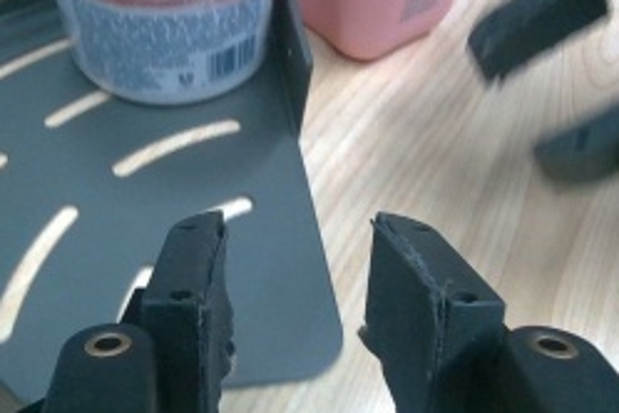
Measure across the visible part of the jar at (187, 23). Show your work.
Physical size ~ 8.0 cm
Edge pixels: (65, 23), (267, 23)
Size in the image = 267 - 65 = 202 px
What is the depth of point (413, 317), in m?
0.083
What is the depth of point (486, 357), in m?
0.075
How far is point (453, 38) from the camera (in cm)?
27.0
